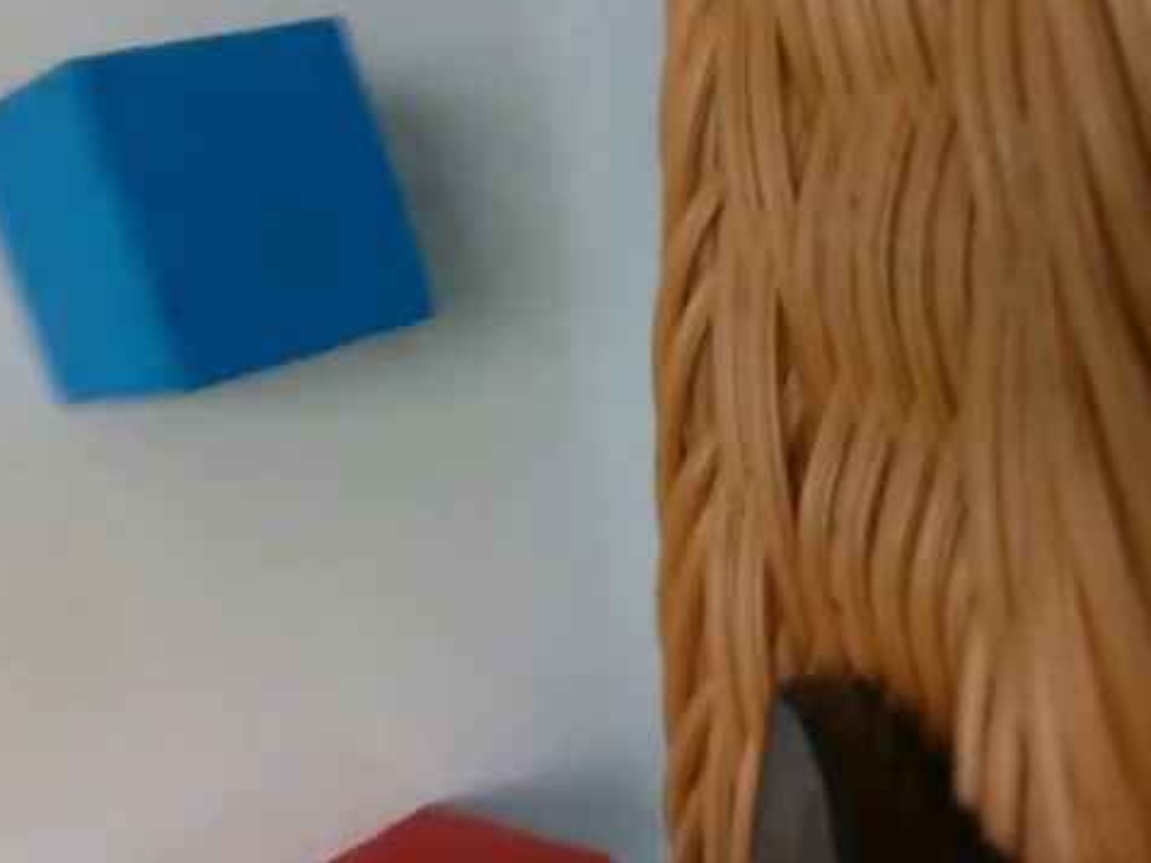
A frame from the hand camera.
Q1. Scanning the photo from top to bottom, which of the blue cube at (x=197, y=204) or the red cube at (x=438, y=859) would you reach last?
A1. the red cube

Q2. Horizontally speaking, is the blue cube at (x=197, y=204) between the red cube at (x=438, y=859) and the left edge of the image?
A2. yes

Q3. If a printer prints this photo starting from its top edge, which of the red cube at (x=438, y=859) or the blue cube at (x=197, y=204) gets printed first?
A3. the blue cube

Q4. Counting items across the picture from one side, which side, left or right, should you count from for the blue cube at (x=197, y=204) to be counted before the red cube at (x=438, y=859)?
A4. left

